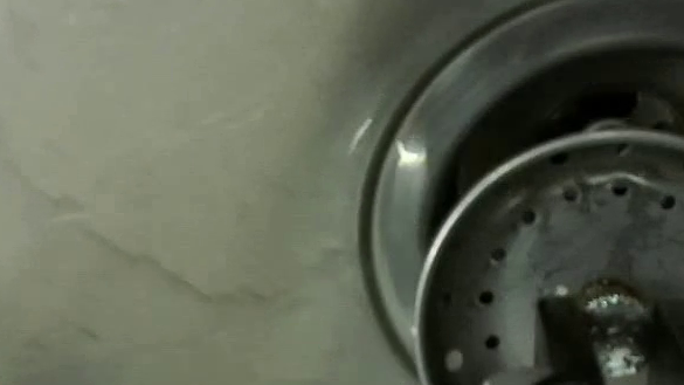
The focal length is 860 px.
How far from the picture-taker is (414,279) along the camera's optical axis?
0.182 meters

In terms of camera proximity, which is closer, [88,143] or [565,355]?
[565,355]

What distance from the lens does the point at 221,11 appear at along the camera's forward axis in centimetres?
16.5

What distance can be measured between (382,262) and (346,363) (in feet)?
0.094

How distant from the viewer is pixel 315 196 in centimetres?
17.9

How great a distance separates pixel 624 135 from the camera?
15.4 centimetres

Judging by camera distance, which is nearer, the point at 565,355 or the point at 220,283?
the point at 565,355

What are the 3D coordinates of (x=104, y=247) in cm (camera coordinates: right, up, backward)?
(-5.0, -1.2, -19.1)

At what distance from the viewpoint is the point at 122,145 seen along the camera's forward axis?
0.180 m

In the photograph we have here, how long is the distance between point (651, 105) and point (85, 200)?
0.117 metres

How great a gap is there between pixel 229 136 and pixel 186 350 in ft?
0.179

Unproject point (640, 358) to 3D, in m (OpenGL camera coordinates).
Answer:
(0.057, -0.032, -0.158)

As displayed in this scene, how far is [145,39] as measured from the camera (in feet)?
0.557

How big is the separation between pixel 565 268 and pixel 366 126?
0.048 m

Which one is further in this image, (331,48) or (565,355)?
(331,48)

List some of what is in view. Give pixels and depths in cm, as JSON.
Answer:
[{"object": "drain stopper", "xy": [614, 231], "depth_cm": 16.2}]

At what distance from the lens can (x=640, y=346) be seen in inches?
6.21

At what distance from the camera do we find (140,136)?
17.9 cm
